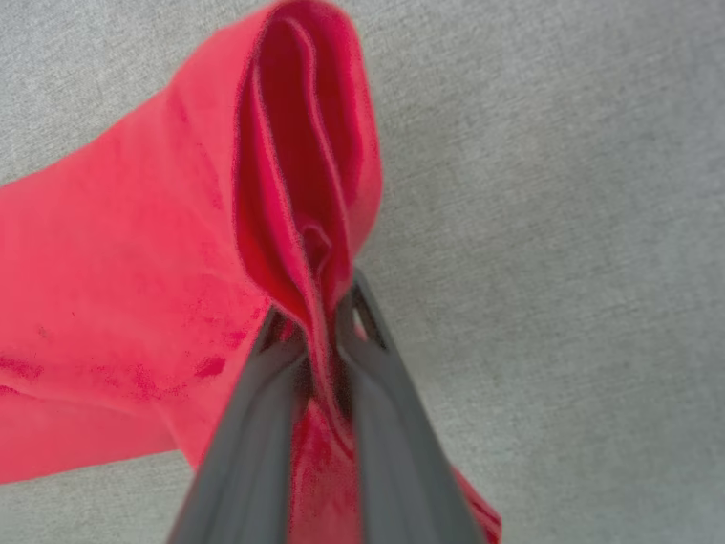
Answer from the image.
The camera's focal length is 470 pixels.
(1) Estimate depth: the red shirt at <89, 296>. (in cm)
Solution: It's about 19.7 cm away.
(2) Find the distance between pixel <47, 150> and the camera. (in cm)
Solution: The depth is 21.0 cm.
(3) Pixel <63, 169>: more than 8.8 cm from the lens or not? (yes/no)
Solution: yes
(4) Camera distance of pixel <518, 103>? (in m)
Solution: It's about 0.170 m away.
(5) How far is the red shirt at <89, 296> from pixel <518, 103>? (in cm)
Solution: Close to 19.3 cm.
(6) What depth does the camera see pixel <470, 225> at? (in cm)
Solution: 17.6 cm or so.
